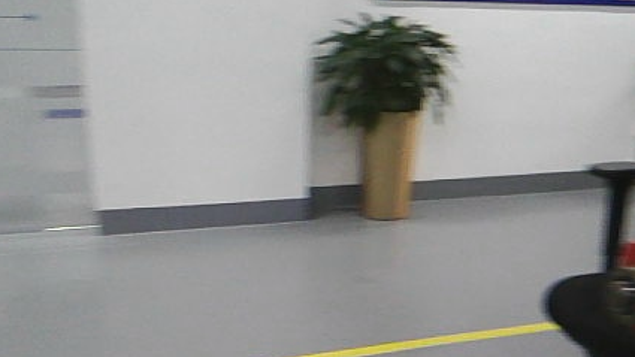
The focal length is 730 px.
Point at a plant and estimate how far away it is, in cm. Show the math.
Pixel: (383, 64)
Opposite edges: (315, 69), (443, 76)
Span in pixels = √((443 - 315)² + (76 - 69)²) = 128 px
Actual span ≈ 60.6 cm
Distance = focal length · actual span / span in pixels = 730 · 60.6 / 128 = 345.6 cm
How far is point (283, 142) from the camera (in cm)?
347.9
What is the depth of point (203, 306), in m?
2.550
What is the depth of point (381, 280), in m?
2.815
